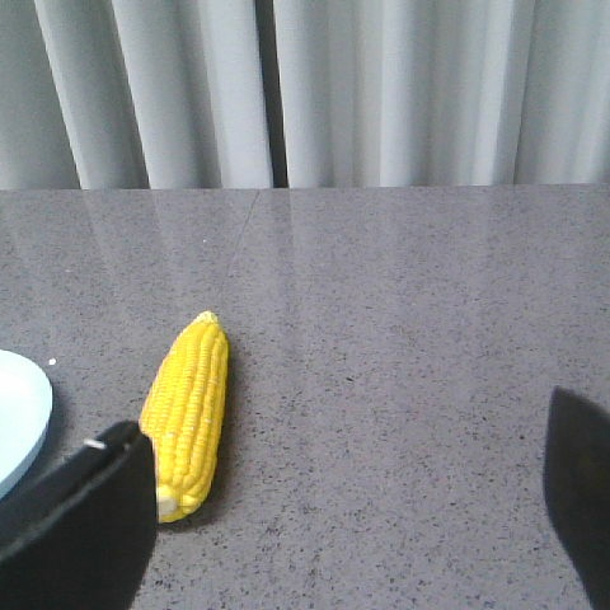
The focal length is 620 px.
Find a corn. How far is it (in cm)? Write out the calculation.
Position in the image: (183, 409)
Endpoints: (142, 413), (221, 419)
Size in the image = √((221 − 142)² + (419 − 413)²) = 79 px
Actual size ≈ 4.7 cm
Depth = focal length × actual size / size in the image = 620 × 4.7 / 79 = 36.9 cm
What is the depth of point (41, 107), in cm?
74.8
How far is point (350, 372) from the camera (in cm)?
46.6
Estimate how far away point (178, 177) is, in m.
0.78
